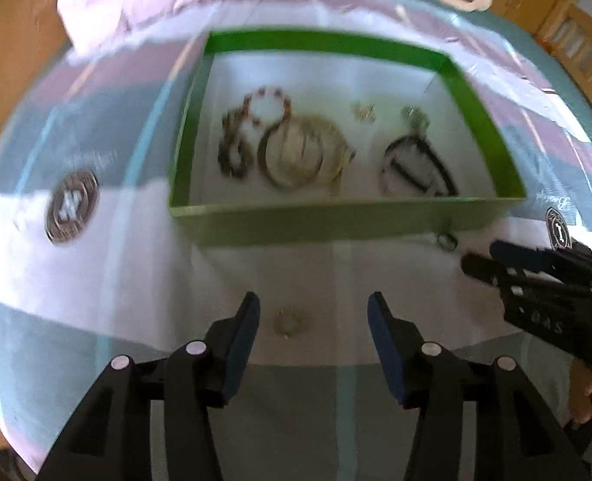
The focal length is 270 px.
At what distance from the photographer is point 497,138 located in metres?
0.189

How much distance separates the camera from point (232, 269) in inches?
7.86

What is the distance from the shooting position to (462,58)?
1.159 ft

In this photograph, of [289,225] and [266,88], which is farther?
[266,88]

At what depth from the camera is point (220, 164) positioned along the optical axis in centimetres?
22.4

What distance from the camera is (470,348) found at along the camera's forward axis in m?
0.191

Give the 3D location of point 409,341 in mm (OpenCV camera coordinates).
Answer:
(38, 35, 80)

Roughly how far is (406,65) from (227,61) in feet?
0.688

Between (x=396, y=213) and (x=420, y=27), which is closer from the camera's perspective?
(x=396, y=213)

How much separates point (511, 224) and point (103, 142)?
0.479 metres

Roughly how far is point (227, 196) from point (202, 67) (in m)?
0.119

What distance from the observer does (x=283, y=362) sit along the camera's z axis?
0.181 metres

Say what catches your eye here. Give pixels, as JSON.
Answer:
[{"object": "small ring", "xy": [287, 322]}]

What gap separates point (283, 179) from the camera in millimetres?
222

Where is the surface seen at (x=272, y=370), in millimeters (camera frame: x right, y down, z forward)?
(-18, 95, 178)

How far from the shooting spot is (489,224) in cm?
23.2

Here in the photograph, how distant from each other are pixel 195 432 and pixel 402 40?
1.728 feet

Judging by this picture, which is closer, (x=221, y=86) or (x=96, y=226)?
(x=96, y=226)
